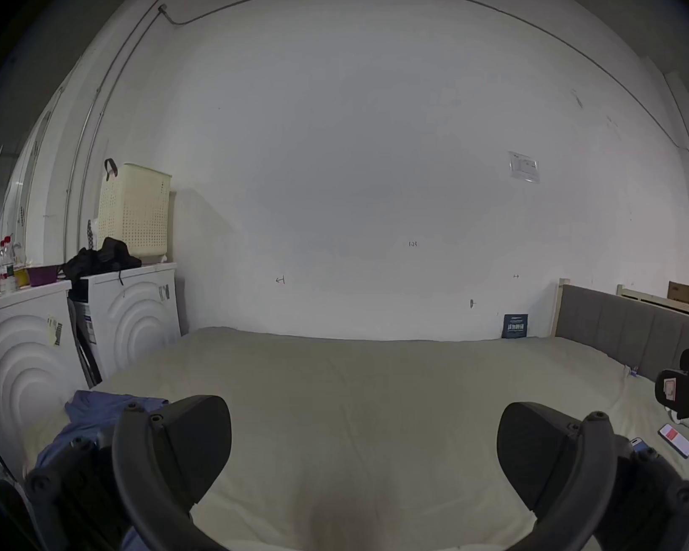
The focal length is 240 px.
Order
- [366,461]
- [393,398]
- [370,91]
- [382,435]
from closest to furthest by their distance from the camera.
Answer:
[366,461], [382,435], [393,398], [370,91]

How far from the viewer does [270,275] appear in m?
1.181

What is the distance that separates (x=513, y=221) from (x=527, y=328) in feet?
2.076

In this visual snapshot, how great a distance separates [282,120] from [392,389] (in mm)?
1346

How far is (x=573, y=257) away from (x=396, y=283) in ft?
3.938

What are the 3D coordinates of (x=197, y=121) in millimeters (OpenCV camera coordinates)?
(-937, -970, 1123)

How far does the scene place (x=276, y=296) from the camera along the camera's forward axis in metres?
1.188

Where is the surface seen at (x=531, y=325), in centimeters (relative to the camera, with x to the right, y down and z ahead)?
(110.0, 28.6, 109.9)

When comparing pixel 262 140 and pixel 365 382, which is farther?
pixel 262 140

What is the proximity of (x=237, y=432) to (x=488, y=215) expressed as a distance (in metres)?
1.362

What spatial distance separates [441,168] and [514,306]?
853mm

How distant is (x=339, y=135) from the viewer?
1084mm

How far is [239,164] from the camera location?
3.724 feet

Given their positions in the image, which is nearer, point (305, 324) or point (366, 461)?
point (366, 461)

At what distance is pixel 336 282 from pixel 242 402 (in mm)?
717

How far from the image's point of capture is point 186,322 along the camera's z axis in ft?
4.109

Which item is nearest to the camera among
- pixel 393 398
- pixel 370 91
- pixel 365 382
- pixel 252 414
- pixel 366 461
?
pixel 366 461

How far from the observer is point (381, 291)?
3.763ft

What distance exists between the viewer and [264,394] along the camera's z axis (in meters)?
0.614

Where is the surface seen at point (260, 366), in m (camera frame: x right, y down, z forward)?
(-0.304, 0.319, 0.781)

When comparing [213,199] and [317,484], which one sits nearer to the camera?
[317,484]

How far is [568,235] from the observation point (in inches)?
40.58

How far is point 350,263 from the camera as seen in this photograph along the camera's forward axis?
1146 millimetres
